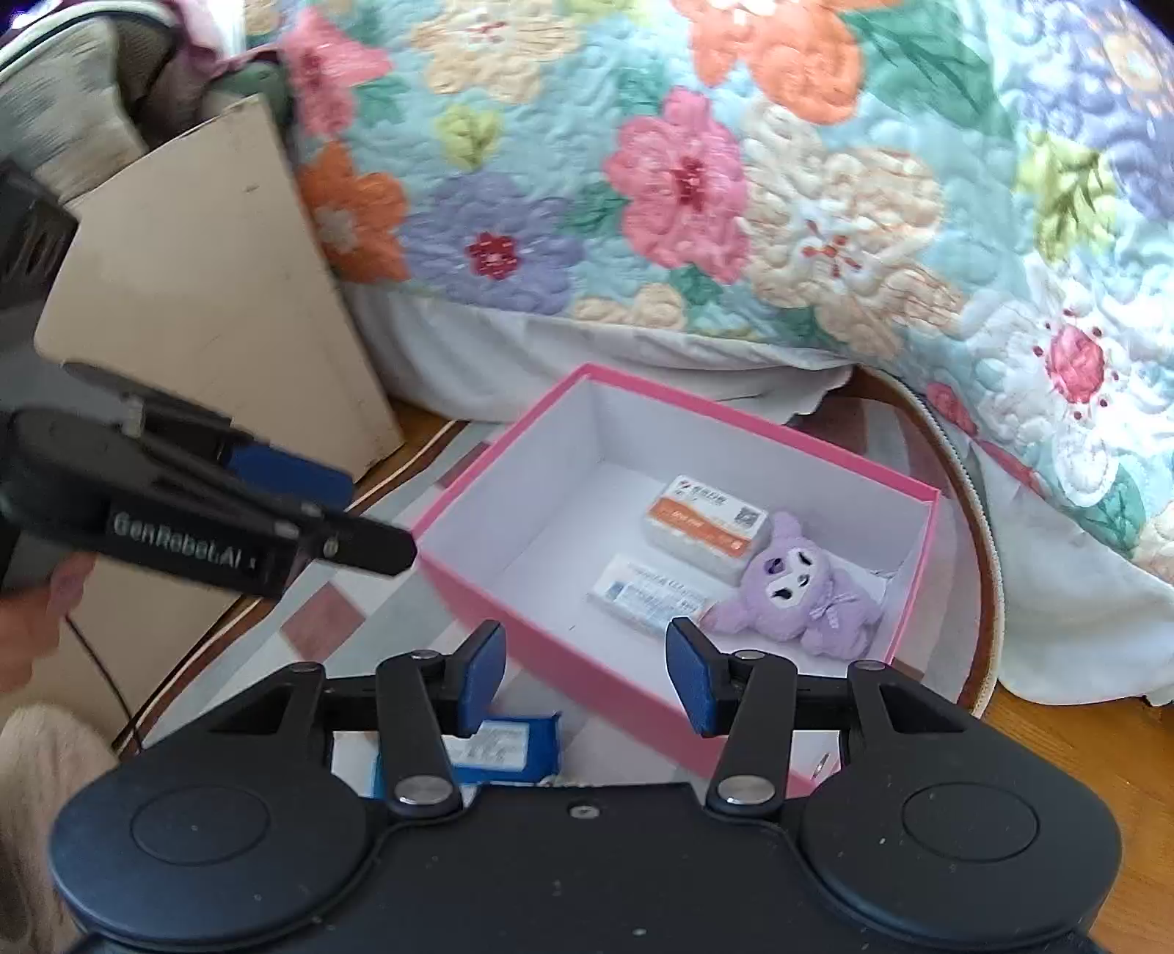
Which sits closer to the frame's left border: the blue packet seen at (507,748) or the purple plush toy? the blue packet
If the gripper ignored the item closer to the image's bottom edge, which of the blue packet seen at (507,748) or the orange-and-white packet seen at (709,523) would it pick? the orange-and-white packet
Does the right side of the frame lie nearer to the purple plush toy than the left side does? yes
